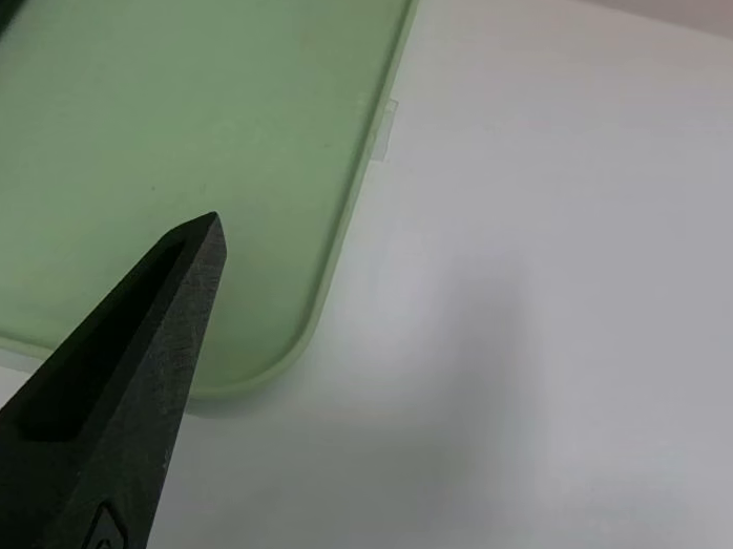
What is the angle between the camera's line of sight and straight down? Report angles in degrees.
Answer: Approx. 25°
